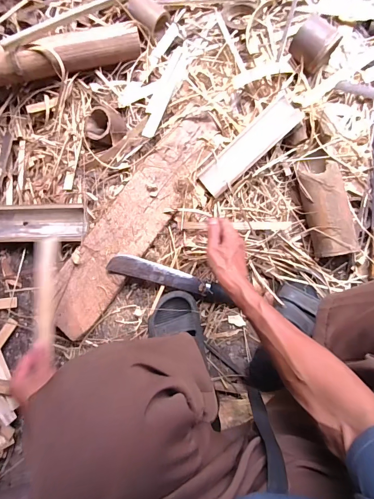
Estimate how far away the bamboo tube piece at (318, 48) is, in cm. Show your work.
Opposite edges: (336, 28), (304, 69)
Real size: about 10.8 cm
Apparent size = sqrt((336 - 304)^2 + (69 - 28)^2) = 52 px
Focal length: about 330 px
Depth = focal length * real size / apparent size = 330 * 10.8 / 52 = 68.5 cm
